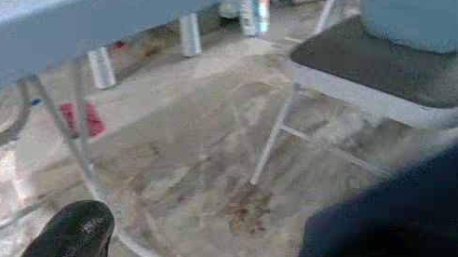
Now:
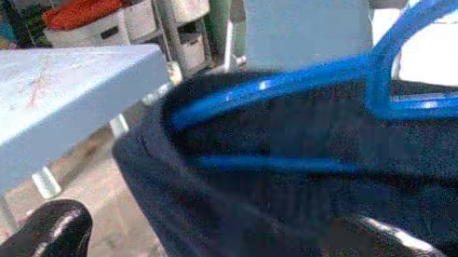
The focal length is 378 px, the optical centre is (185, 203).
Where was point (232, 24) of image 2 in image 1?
out of view
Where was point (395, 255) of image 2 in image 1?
on the gripper
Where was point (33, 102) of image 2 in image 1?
out of view
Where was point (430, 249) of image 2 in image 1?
on the gripper
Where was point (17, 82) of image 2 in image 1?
out of view
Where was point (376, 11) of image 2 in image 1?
out of view
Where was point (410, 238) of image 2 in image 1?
on the gripper
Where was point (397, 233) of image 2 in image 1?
on the gripper
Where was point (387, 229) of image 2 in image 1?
on the gripper
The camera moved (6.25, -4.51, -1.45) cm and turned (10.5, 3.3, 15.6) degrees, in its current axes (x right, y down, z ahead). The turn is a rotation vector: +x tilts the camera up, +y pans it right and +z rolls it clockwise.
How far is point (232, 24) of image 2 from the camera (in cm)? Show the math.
In image 1: out of view, so can't triangulate
Estimated depth ≈ 98.5 cm
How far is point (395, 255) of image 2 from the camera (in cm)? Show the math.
In image 1: it moves with the camera, so can't triangulate
Estimated depth ≈ 7.5 cm
